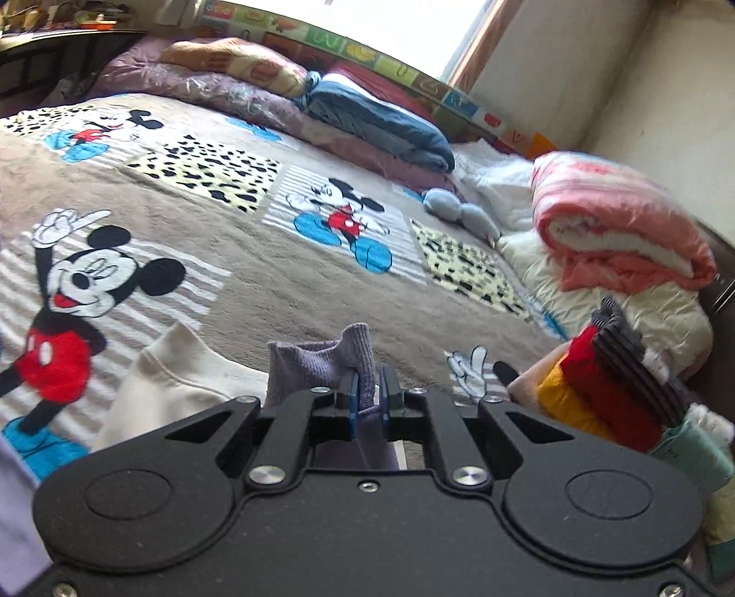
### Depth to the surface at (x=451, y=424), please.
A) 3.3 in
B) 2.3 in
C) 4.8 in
A

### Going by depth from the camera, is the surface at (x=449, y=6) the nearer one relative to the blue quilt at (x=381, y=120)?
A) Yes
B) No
B

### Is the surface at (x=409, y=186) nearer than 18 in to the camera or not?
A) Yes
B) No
B

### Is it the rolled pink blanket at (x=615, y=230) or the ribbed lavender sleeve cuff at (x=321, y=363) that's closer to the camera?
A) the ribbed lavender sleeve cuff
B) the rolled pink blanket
A

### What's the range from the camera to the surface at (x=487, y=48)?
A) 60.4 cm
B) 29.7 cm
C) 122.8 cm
C

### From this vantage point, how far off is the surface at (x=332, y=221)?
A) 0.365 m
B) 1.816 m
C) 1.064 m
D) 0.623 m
D

